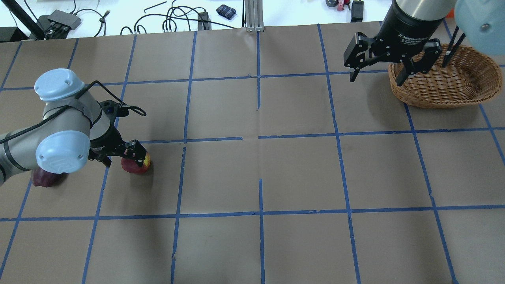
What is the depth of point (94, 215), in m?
0.807
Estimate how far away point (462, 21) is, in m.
0.270
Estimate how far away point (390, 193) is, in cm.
79.2
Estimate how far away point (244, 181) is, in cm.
82.9
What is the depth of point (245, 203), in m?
0.798
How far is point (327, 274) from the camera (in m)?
0.713
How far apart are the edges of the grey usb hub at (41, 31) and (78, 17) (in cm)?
16.2
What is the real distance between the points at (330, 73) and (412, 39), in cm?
57.5
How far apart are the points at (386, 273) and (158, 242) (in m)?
0.611
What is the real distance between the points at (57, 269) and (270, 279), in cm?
58.1
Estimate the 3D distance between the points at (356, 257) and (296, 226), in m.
0.172
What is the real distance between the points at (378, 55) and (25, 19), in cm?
136.8
